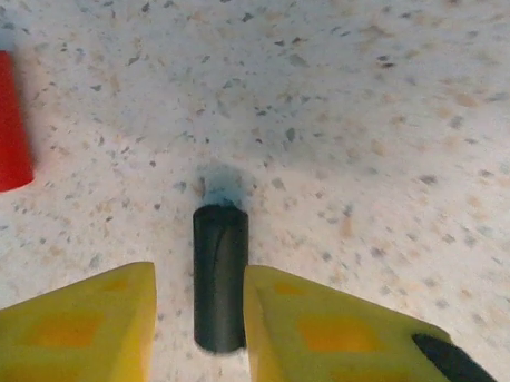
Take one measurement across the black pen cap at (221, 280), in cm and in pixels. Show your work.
True span ~ 4.0 cm
Opposite edges: (220, 204), (222, 354)
Span in pixels = sqrt((222 - 220)**2 + (354 - 204)**2) = 150 px
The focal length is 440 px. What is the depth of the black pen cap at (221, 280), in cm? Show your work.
Distance = focal length * true span / span in pixels = 440 * 4.0 / 150 = 11.7 cm
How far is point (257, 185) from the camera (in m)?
0.118
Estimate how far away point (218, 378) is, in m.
0.134
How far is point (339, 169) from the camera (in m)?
0.113
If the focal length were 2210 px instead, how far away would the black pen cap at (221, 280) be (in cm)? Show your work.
Distance = focal length * true span / span in pixels = 2210 * 4.0 / 150 = 58.9 cm
